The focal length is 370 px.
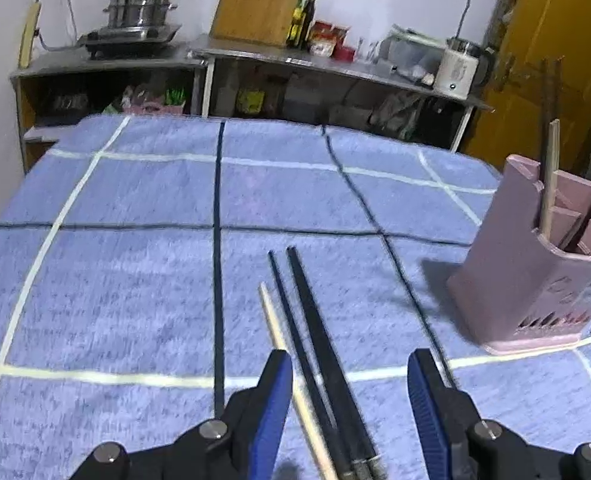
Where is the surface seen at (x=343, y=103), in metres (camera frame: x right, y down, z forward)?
(0.201, -0.611, 1.549)

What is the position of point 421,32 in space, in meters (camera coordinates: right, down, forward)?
(0.563, -1.006, 1.477)

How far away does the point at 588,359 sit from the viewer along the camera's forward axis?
0.263 metres

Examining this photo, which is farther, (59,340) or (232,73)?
(232,73)

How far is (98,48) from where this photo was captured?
97.8 cm

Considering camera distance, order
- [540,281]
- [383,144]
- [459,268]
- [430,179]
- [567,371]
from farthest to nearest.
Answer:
[383,144] > [430,179] > [459,268] > [567,371] > [540,281]

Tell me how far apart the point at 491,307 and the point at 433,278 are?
0.239ft

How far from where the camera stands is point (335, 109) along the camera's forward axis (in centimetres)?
155.7

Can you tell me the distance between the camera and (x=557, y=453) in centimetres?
5.4

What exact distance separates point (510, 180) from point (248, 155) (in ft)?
1.067

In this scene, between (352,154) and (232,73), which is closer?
(352,154)

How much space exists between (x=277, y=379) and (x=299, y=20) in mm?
1591

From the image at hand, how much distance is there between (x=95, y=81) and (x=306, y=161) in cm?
110.1

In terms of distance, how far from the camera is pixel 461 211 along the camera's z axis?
0.462 metres

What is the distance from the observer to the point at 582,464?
4.7cm

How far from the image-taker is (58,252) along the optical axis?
0.270m

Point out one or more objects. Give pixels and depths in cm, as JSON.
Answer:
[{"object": "pink divided holder", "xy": [538, 297], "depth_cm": 22.9}, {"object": "blue cloth", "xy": [115, 285], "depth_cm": 25.7}, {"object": "yellow door", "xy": [562, 34], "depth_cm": 115.3}]

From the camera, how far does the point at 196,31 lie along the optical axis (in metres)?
1.372
